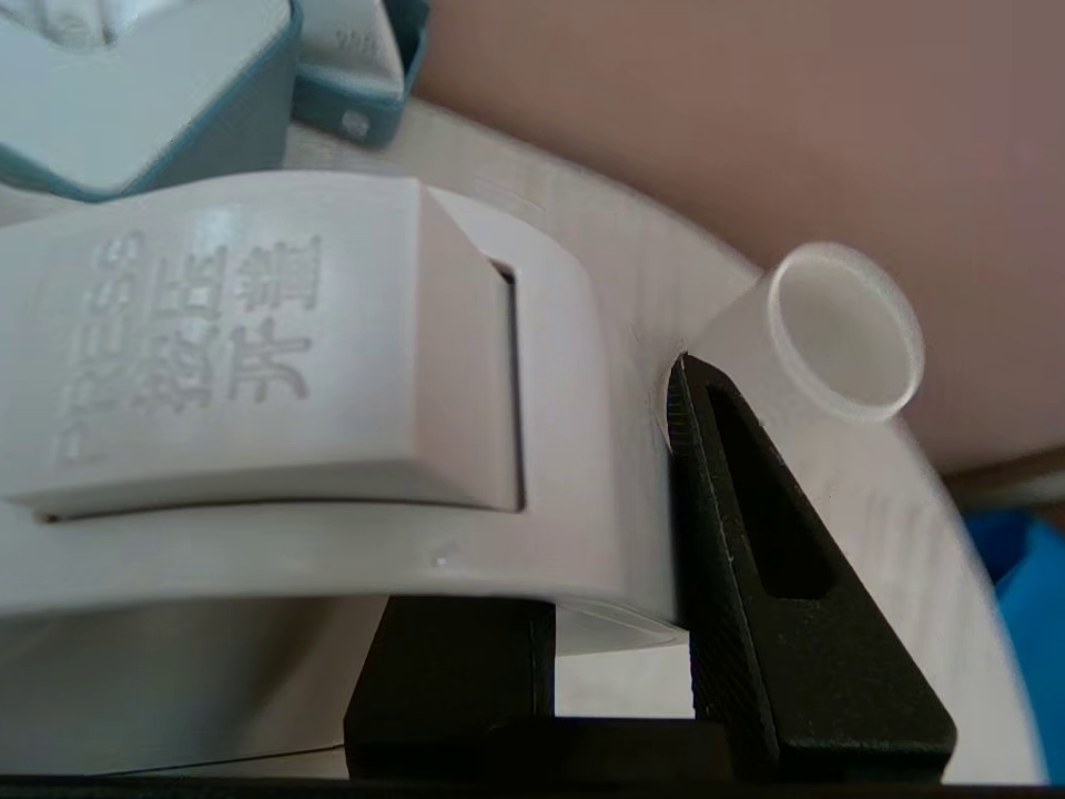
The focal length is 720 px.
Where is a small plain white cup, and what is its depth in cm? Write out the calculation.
Pixel: (819, 331)
Opposite edges: (752, 287), (913, 394)
Span in the image = √((913 − 752)² + (394 − 287)²) = 193 px
True span ≈ 7.8 cm
Distance = focal length × true span / span in the image = 720 × 7.8 / 193 = 29.1 cm
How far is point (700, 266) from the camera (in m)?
0.41
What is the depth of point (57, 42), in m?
0.23
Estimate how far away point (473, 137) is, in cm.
38.9
